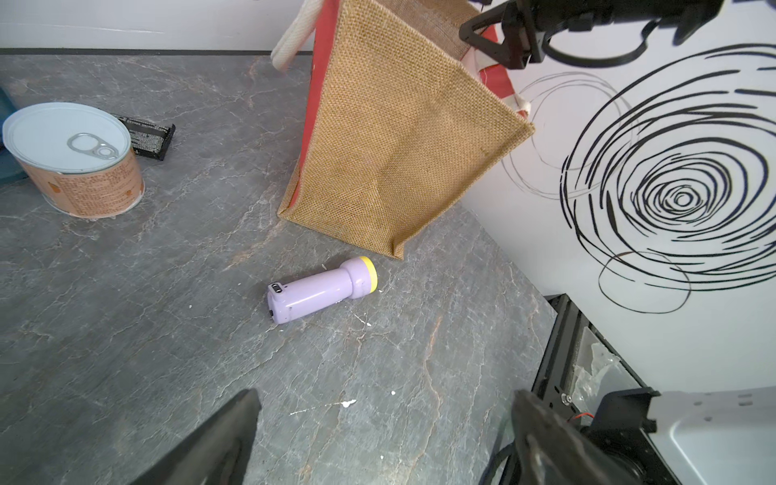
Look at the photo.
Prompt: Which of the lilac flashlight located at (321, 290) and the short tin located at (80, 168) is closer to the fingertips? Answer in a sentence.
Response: Closer one's the lilac flashlight.

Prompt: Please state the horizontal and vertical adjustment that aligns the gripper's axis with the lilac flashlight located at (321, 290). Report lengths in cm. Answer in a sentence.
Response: It's 7.0 centimeters left and 8.8 centimeters down.

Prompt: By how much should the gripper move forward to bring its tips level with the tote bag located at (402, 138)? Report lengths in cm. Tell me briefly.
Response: 24.4 centimeters in the pointing direction.

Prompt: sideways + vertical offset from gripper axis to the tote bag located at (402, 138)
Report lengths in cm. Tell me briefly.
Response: 1.9 centimeters right and 5.3 centimeters up.

